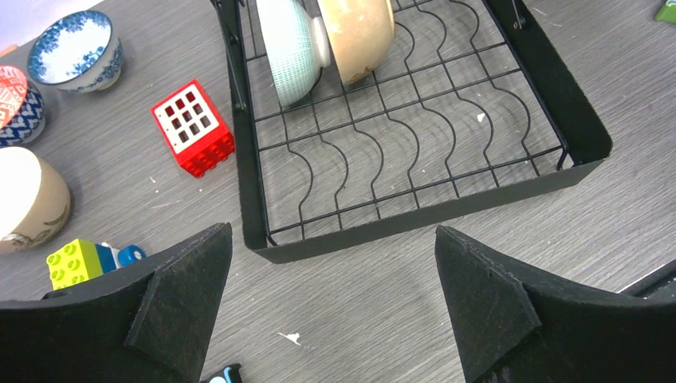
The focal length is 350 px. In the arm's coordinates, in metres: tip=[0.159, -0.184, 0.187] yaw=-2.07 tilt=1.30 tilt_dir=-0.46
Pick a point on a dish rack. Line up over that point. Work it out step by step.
Dish rack: at (465, 132)
Where the gripper would land: (365, 294)
Error right in the picture: about 0.106 m
Error up in the picture: about 0.154 m
Picture right, in the arm's axes = (cos(yaw), sin(yaw)) = (cos(-2.07), sin(-2.07)) = (-0.479, -0.878)
Picture up, in the arm's axes = (-sin(yaw), cos(yaw)) = (0.878, -0.479)
Move = error right * picture right + error up * picture up = 0.106 * (-0.479, -0.878) + 0.154 * (0.878, -0.479) = (0.084, -0.167) m
Goal = tip + move = (0.159, -0.184) + (0.084, -0.167) = (0.243, -0.351) m
Distance to move = sqrt(0.084^2 + (-0.167)^2) = 0.187 m
Already lined up (within 0.02 m)? 0.187 >= 0.02, so no
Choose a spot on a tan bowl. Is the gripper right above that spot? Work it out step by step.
Tan bowl: at (358, 19)
Where the gripper would land: (365, 294)
Error right in the picture: about 0.010 m (measured parallel to the ground, though from here the point appears left of the landing spot)
Error up in the picture: about 0.212 m
Picture right, in the arm's axes = (cos(yaw), sin(yaw)) = (cos(-2.07), sin(-2.07)) = (-0.479, -0.878)
Picture up, in the arm's axes = (-sin(yaw), cos(yaw)) = (0.878, -0.479)
Move = error right * picture right + error up * picture up = 0.010 * (-0.479, -0.878) + 0.212 * (0.878, -0.479) = (0.181, -0.110) m
Goal = tip + move = (0.159, -0.184) + (0.181, -0.110) = (0.340, -0.294) m
Distance to move = sqrt(0.181^2 + (-0.110)^2) = 0.212 m
Lined up (within 0.02 m)? 0.212 >= 0.02, so no
